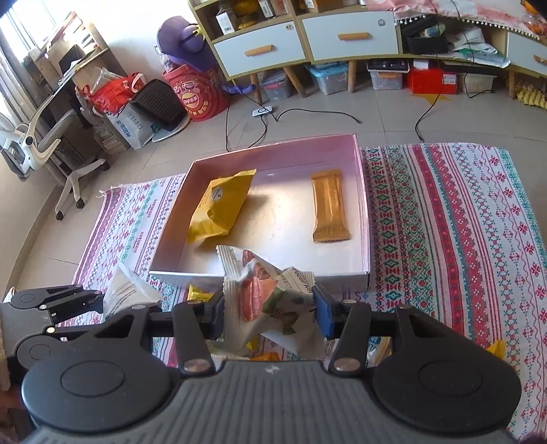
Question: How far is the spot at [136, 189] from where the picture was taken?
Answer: 488 mm

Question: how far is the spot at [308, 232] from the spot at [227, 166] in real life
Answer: 176 mm

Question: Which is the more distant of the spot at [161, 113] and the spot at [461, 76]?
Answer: The spot at [161, 113]

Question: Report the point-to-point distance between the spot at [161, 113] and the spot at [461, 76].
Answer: 1548 mm

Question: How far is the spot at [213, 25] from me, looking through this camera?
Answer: 813 mm

